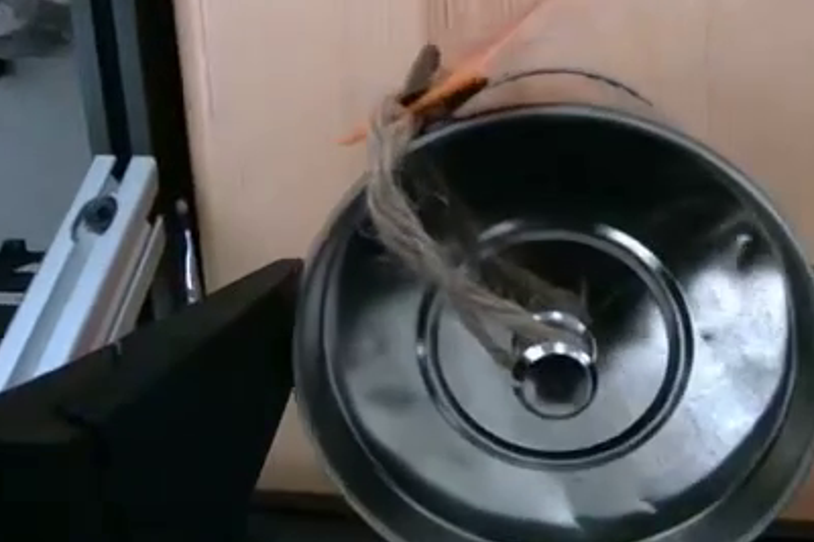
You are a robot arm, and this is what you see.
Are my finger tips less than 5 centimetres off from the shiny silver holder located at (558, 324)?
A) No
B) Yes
B
